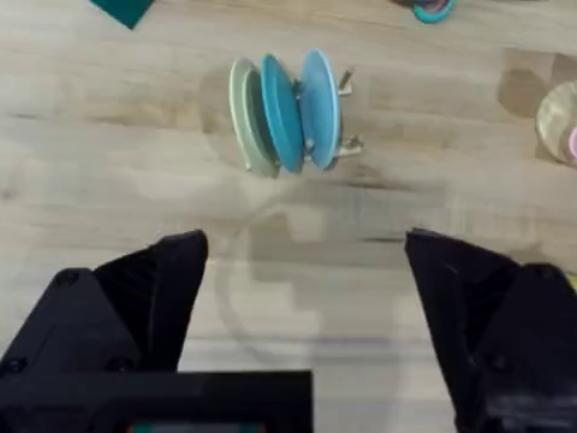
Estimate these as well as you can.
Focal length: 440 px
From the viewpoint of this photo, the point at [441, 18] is 501 millimeters away.
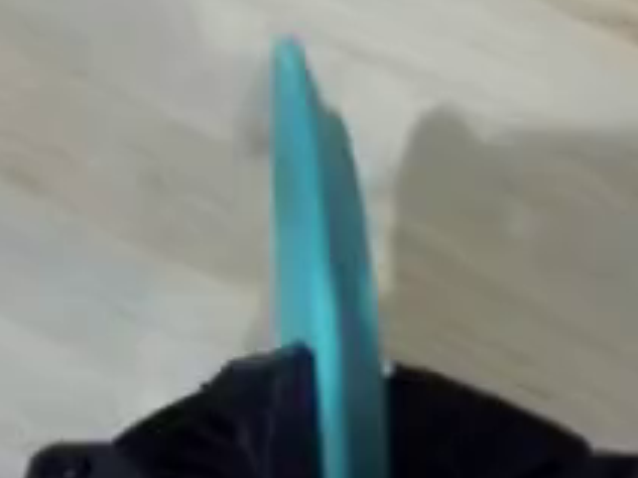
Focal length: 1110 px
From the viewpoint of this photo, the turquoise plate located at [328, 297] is 163 millimeters away.
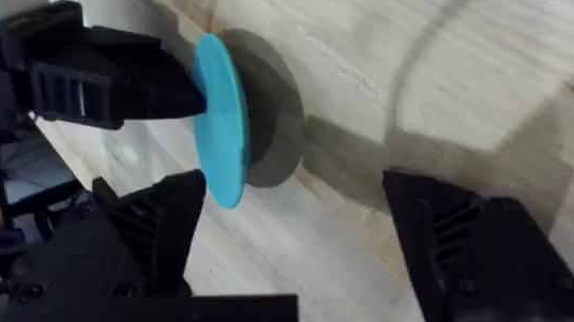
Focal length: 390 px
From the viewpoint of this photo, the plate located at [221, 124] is 263 millimeters away.
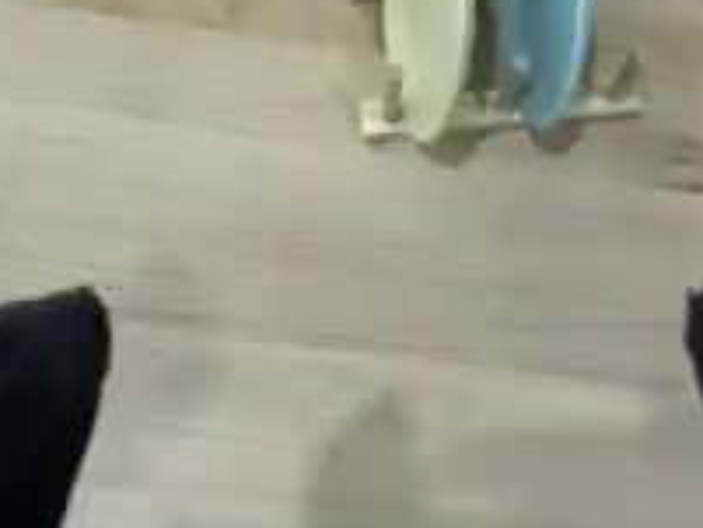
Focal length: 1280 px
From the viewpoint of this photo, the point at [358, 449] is 555 millimeters away.
